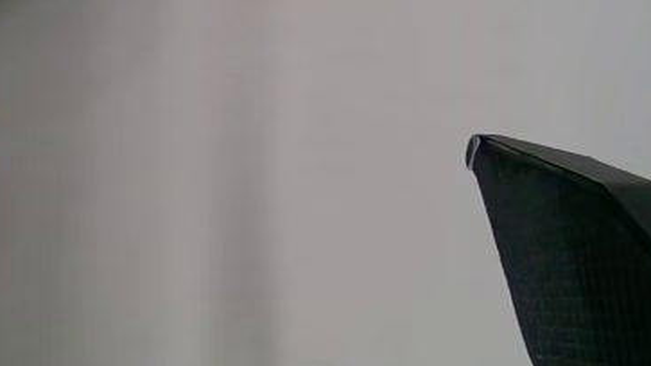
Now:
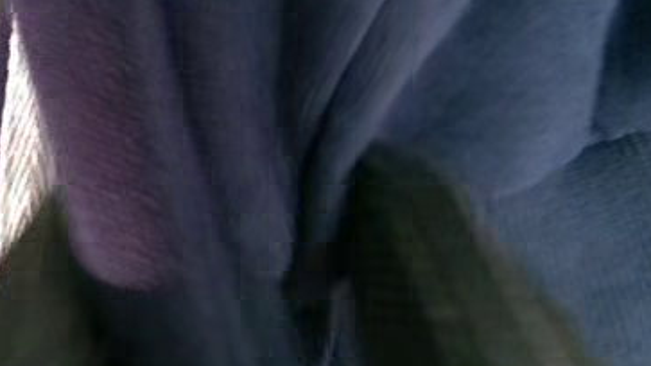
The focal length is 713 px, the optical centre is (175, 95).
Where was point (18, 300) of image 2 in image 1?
on the gripper
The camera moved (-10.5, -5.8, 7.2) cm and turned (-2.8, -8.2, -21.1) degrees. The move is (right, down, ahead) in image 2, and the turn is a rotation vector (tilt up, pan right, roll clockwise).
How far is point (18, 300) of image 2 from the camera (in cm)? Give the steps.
Match in image 1: it moves with the camera, so can't triangulate
Depth ≈ 6.2 cm
